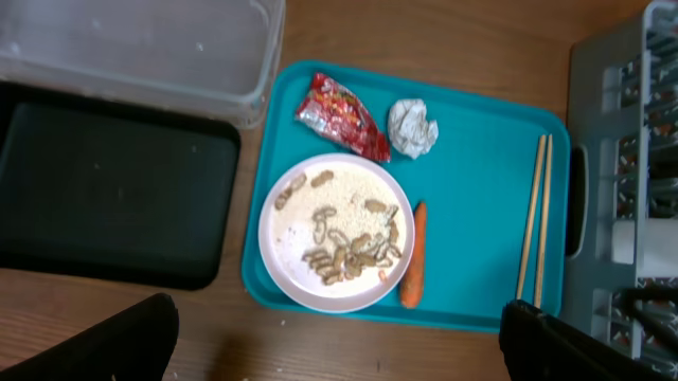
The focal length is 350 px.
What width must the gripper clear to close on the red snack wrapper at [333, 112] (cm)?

5.6

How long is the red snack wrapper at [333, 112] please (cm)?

11.8

